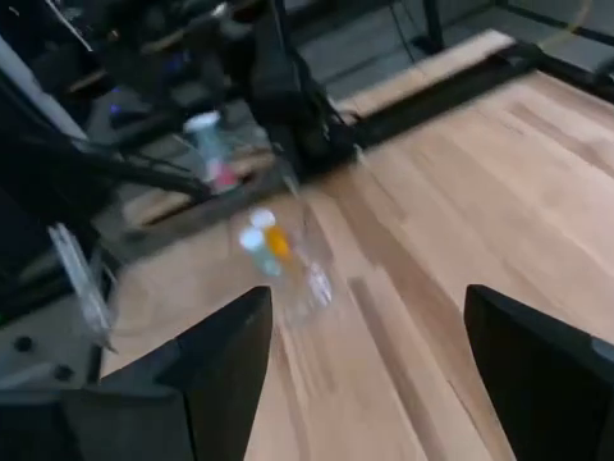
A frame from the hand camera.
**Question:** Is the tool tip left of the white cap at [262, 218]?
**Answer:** No.

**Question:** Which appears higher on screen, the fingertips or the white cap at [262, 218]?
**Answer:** The white cap at [262, 218].

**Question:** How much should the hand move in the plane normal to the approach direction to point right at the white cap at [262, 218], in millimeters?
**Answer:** Left by 99 millimeters, down by 108 millimeters.

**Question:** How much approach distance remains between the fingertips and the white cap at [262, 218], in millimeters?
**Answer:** Approx. 380 millimeters.

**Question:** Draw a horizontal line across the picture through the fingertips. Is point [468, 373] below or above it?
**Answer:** Below.

